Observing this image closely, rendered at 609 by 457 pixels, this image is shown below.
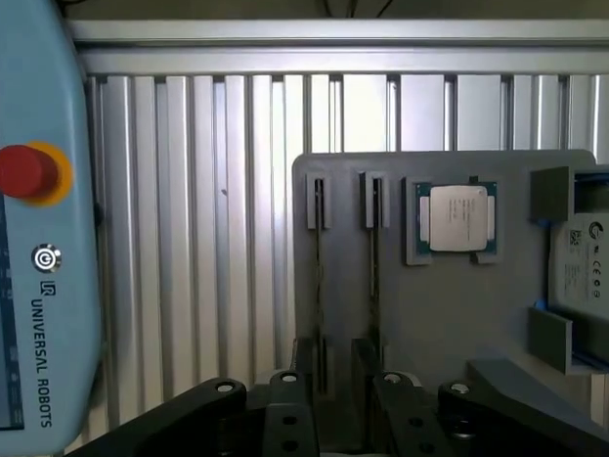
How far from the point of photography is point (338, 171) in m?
0.260

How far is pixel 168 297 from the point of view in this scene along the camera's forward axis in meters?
0.271

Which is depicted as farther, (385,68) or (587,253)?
(385,68)

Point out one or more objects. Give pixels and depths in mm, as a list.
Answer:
- square silver processor chip [456,216]: 248 mm
- slatted aluminium table [205,239]: 270 mm
- drive [582,264]: 227 mm
- teach pendant [41,239]: 227 mm
- ram [372,274]: 259 mm
- grey parts holder [441,317]: 263 mm

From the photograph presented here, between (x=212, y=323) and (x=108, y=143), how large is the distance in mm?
146

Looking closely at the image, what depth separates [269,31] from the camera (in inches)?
10.34

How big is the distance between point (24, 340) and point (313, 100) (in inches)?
9.40

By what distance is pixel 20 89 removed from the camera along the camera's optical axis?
222 millimetres

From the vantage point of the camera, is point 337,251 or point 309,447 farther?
point 337,251

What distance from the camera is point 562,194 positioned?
22.9 centimetres

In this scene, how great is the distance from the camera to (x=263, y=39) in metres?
0.263

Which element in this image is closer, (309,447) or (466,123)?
(309,447)

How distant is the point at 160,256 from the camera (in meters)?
0.271

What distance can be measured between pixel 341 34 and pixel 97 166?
192mm

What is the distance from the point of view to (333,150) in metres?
0.269

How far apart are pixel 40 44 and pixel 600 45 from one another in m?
0.365

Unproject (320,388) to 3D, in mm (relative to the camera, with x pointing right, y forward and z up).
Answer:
(10, 247, -103)

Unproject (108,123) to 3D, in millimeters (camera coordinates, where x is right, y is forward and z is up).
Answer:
(-137, 268, 73)
